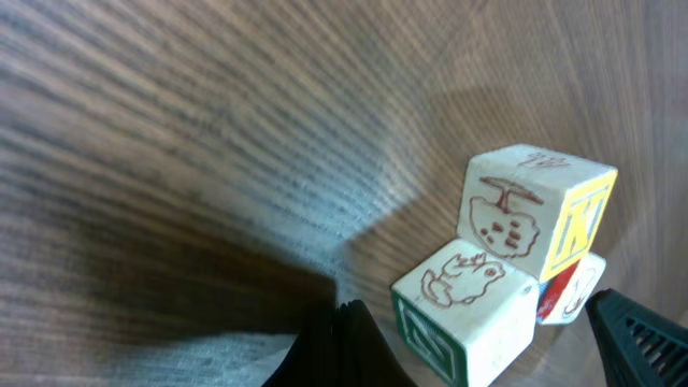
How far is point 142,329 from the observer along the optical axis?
0.227 ft

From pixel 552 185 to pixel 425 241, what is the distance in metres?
0.039

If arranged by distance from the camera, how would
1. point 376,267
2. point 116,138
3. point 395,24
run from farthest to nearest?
point 376,267 → point 395,24 → point 116,138

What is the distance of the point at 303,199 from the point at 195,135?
0.090 feet

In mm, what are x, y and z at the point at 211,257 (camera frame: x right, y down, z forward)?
(-27, 13, 72)

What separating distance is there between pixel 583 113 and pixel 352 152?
114 millimetres

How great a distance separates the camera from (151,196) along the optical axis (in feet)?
0.201

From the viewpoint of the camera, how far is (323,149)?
0.078m

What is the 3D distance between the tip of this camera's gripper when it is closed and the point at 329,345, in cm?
2.5

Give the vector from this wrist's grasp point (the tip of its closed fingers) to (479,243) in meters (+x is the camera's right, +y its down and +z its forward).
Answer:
(0.044, -0.018, 0.015)

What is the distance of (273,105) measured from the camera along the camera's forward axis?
0.223 ft

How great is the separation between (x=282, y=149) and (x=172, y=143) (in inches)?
0.82

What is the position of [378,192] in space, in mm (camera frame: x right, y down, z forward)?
(9, 0, 92)

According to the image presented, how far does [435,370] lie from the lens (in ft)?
0.343

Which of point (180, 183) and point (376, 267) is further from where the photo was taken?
point (376, 267)

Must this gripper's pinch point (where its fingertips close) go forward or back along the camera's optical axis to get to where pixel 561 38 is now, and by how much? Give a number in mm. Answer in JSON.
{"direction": "forward", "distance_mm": 18}

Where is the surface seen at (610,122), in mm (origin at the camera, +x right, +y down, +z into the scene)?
(122, -33, 159)

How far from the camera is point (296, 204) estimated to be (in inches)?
3.11

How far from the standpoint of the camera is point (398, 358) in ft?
0.426

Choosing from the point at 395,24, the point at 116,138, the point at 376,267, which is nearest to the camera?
the point at 116,138

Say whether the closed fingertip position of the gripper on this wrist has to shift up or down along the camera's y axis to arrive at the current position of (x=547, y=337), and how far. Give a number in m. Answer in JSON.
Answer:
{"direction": "down", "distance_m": 0.058}

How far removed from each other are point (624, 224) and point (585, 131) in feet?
0.407

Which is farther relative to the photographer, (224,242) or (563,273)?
(563,273)

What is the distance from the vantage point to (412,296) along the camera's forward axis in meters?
0.102

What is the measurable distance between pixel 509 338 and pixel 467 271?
0.069 ft

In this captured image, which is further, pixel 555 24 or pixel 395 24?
pixel 555 24

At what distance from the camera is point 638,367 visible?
0.178 metres
